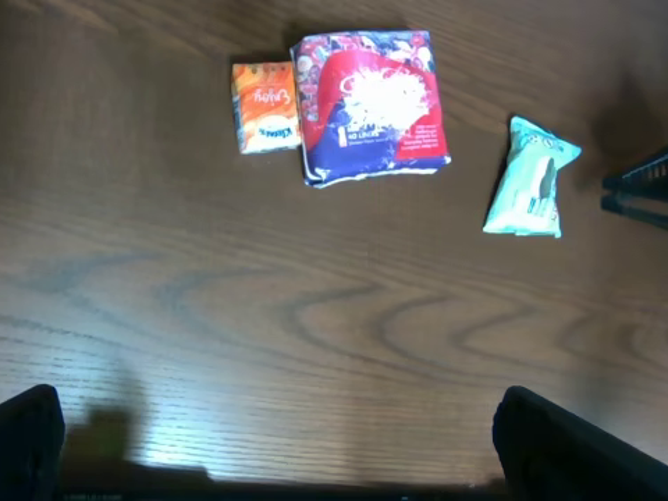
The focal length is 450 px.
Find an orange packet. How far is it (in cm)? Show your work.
Position in the image: (263, 84)
Edge pixels: (260, 64), (270, 150)
Size in the image = √((270 − 260)² + (150 − 64)²) = 87 px
Physical size ≈ 7.4 cm
Depth = focal length × physical size / size in the image = 450 × 7.4 / 87 = 38.3 cm
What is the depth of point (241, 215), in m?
0.420
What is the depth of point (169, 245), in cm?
40.4
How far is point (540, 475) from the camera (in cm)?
8.1
